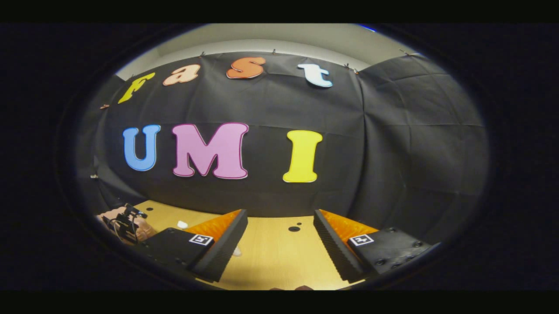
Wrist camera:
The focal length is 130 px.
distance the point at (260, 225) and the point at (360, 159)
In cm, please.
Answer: 66.1cm
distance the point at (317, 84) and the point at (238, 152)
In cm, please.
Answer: 55.3cm
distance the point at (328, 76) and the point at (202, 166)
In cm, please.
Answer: 84.3cm
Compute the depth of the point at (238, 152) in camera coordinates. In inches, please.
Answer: 21.4in
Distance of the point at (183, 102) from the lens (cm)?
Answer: 43.6cm
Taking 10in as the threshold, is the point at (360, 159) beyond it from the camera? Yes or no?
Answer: yes
